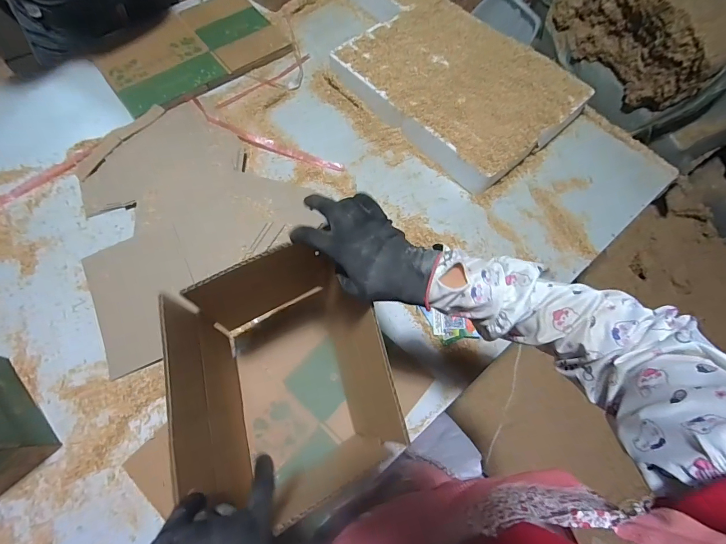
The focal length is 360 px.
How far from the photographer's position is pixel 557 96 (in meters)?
0.841

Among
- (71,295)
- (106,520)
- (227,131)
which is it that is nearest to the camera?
(106,520)

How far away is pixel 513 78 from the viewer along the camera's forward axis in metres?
0.846

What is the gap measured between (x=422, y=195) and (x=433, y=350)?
1.089 feet

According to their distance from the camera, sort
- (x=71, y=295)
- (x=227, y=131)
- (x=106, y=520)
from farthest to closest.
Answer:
(x=227, y=131) → (x=71, y=295) → (x=106, y=520)

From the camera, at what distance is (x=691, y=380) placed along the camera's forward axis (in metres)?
0.257

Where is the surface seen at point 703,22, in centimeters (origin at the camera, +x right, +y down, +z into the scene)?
(101.4, -74.4, 115.7)

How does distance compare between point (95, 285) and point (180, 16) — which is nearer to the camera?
point (95, 285)

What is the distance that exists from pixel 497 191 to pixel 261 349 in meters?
0.589

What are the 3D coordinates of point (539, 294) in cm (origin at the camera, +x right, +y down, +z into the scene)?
(15.2, 2.0, 32.3)

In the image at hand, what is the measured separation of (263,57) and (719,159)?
1841mm

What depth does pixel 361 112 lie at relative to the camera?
87.1cm

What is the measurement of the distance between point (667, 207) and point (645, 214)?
83 millimetres

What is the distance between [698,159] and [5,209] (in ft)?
7.070

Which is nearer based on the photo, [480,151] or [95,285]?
[95,285]

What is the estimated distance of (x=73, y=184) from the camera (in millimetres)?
734

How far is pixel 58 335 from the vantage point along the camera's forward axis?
60.8cm

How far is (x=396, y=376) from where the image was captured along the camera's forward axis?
63.8cm

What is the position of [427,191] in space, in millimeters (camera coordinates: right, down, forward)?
(137, -173, 790)

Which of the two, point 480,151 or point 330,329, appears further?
point 480,151

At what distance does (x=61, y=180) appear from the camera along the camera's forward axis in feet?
2.419

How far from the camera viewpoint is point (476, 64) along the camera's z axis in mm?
863

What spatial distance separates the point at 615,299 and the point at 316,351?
43.5 centimetres
